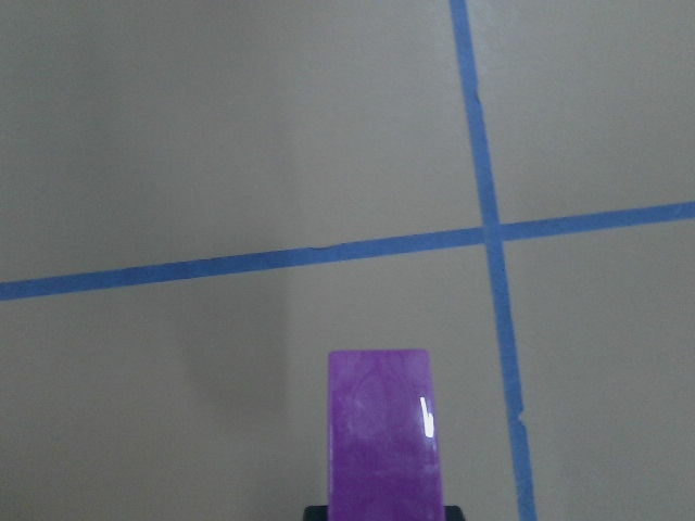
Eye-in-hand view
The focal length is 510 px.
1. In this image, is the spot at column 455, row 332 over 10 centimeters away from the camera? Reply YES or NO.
YES.
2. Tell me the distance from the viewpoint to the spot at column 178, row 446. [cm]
Somewhere near 27.6 centimeters.
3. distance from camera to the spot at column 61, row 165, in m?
Its depth is about 0.288 meters.
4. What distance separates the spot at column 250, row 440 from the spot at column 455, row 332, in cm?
Close to 12.8 centimeters.
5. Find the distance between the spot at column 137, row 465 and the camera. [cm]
27.4 centimeters from the camera.
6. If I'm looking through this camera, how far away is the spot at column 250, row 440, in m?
The depth is 0.277 meters.
